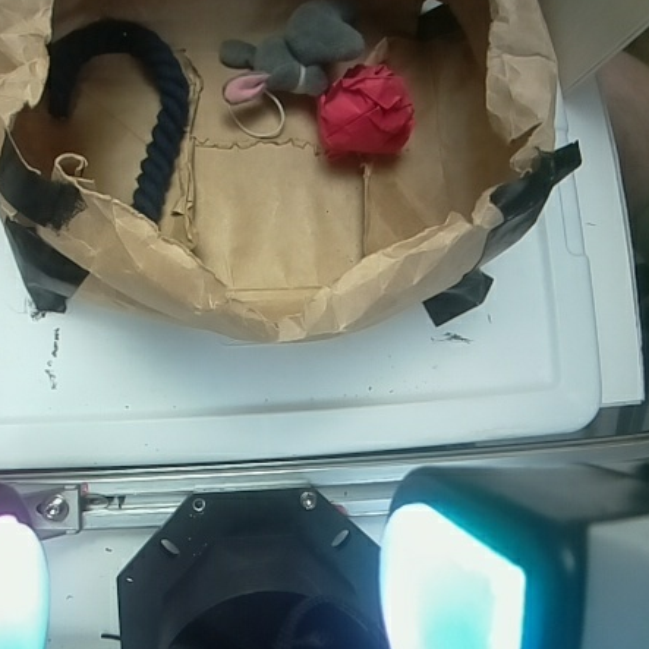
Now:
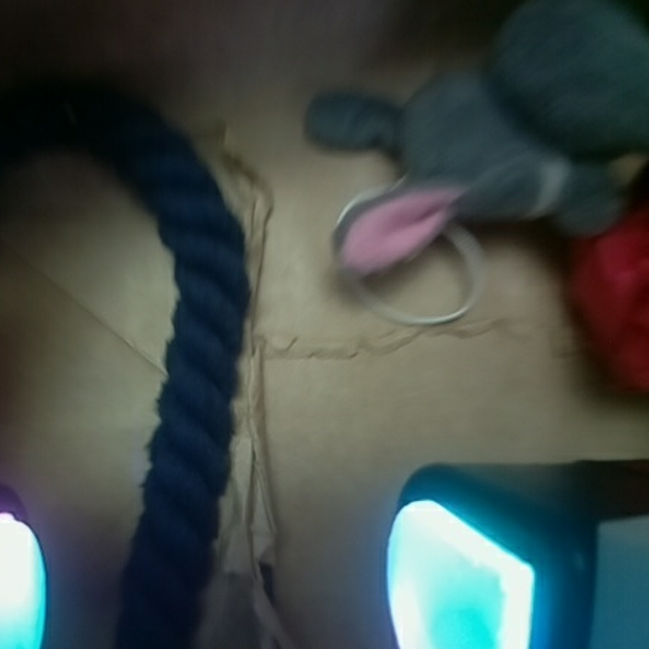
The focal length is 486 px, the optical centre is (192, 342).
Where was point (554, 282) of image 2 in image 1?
[315, 124]
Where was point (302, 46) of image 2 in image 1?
[221, 20]
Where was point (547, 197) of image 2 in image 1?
[301, 81]
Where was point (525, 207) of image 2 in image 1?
[292, 84]
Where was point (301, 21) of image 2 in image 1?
[221, 10]
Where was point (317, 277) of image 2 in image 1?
[219, 116]
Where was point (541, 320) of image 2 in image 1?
[308, 139]
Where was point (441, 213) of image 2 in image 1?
[262, 84]
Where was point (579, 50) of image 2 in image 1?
[307, 24]
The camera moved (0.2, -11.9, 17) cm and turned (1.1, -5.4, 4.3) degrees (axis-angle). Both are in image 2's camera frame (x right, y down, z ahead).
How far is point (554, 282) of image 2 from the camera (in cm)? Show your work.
Same point in image 1: (315, 124)
Lens distortion: too large to triangulate
Depth ≈ 11.5 cm
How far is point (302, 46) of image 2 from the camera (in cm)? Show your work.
Same point in image 1: (221, 20)
Lens distortion: too large to triangulate
Depth ≈ 12.2 cm
